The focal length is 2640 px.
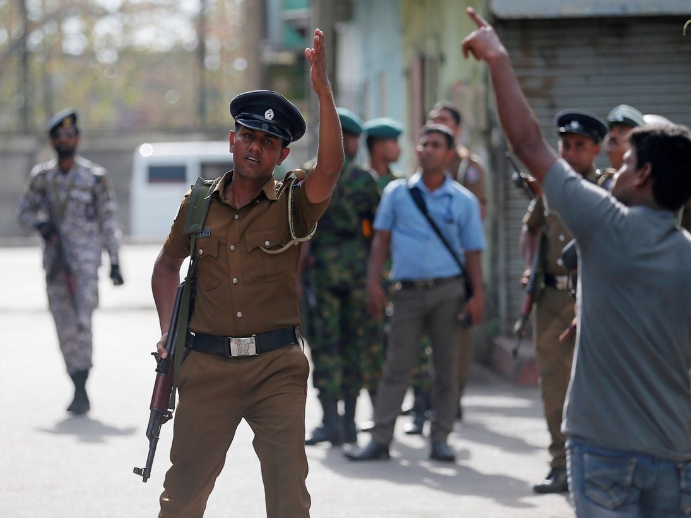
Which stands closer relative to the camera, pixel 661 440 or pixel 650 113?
pixel 661 440

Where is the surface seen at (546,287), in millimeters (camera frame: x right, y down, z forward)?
(1066, 151, 14004)

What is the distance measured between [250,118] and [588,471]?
2.72 meters

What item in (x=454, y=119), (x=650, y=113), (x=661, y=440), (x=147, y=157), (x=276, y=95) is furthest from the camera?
(x=147, y=157)

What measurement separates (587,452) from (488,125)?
648 inches

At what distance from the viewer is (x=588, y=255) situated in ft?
24.2

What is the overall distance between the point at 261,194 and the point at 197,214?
25 cm

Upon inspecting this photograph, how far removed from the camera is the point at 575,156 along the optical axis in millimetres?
13583

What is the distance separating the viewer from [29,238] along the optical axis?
70217 mm

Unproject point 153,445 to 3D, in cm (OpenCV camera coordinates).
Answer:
(-72, 70, 993)

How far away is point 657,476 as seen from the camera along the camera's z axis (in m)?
7.25

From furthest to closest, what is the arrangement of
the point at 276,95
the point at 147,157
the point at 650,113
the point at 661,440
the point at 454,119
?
1. the point at 147,157
2. the point at 650,113
3. the point at 454,119
4. the point at 276,95
5. the point at 661,440

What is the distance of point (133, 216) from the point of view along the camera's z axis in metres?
70.9

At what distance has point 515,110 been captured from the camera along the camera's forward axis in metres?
7.26

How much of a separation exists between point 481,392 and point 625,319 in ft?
46.0

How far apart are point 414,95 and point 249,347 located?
2374cm

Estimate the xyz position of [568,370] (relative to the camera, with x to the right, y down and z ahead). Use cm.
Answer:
(116, 58, 1373)

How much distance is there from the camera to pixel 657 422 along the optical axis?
721 cm

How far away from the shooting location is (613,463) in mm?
7292

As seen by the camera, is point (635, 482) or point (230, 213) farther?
point (230, 213)

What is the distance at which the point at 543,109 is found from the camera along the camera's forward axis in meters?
23.2

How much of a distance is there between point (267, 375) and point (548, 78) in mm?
13898

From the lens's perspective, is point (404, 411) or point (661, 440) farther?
point (404, 411)
